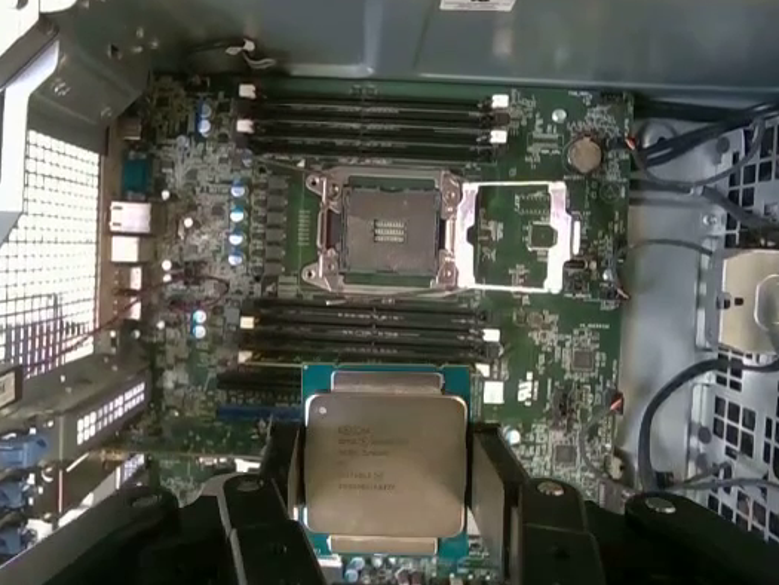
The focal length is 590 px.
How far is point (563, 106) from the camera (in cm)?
35.3
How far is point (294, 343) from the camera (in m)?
0.355
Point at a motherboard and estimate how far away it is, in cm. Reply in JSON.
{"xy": [343, 221], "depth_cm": 35.5}
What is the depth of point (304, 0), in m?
0.236
